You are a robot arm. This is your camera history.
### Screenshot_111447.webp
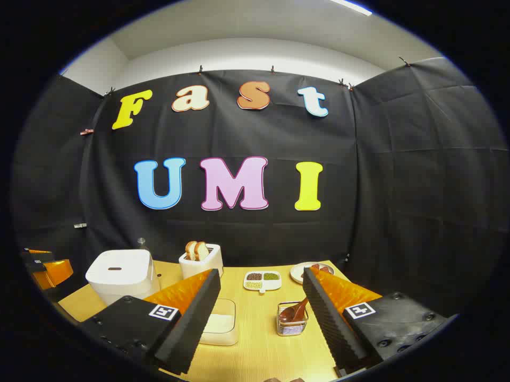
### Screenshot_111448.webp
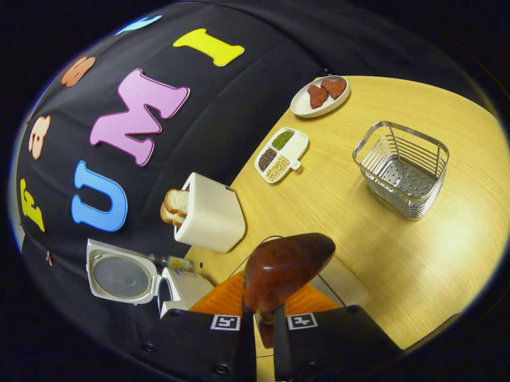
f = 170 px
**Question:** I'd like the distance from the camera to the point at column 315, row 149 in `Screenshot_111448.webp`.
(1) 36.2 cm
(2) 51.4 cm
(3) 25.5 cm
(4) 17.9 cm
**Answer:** 1

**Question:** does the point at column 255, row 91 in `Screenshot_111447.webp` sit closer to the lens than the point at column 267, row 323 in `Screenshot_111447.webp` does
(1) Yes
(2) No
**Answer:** 2

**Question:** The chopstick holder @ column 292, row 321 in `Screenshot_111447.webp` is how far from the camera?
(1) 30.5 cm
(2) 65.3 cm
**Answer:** 1

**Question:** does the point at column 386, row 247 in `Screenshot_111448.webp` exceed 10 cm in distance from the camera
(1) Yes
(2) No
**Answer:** 1

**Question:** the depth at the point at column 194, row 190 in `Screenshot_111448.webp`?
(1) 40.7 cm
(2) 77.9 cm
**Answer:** 1

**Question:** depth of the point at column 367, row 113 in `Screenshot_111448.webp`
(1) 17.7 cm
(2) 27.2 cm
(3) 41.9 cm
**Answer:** 2

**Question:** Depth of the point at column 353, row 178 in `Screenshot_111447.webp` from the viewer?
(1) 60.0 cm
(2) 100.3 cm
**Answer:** 2

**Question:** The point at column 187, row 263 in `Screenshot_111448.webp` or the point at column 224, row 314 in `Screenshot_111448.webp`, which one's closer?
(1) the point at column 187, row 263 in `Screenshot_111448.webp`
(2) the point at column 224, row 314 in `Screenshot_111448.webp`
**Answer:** 2

